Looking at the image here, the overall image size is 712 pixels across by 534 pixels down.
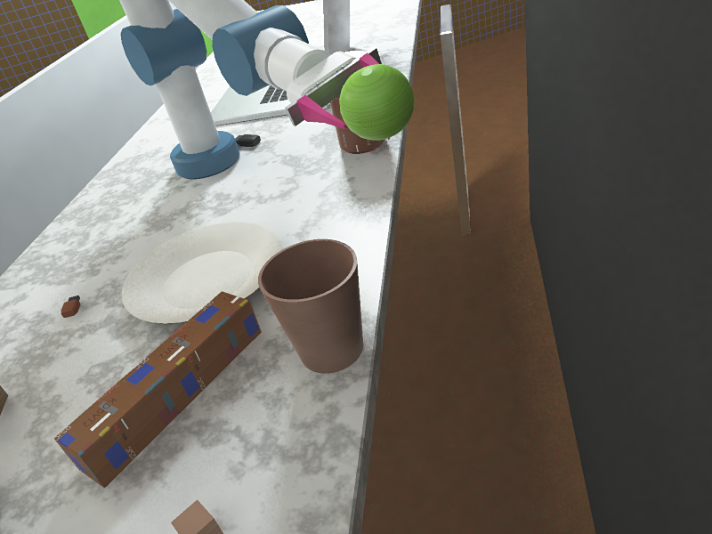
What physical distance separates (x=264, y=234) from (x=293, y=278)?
18.8 centimetres

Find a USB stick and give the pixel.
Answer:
[70, 307]

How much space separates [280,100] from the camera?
1.110 metres

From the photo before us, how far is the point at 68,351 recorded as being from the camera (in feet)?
2.104

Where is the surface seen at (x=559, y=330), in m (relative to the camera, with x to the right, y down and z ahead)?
(0.543, 0.170, 1.576)

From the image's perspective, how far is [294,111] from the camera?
60.2cm

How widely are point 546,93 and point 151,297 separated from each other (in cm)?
111.9

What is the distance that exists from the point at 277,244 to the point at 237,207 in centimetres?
16.4

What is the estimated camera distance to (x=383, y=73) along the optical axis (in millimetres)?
534

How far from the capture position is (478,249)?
6.893 feet

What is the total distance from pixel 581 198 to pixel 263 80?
2.113 feet

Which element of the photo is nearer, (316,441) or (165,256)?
(316,441)

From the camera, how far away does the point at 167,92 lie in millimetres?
869

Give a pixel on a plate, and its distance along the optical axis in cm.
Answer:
(198,271), 71.2 cm

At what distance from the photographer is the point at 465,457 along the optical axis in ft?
4.735

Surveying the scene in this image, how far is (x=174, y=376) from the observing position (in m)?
0.521

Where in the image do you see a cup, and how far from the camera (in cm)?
(320, 317), 48.7 cm

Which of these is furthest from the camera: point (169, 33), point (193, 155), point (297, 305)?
point (193, 155)

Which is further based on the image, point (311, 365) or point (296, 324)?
point (311, 365)

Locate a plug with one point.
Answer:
(247, 140)

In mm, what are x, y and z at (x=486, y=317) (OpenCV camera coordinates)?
(402, 155, 1820)
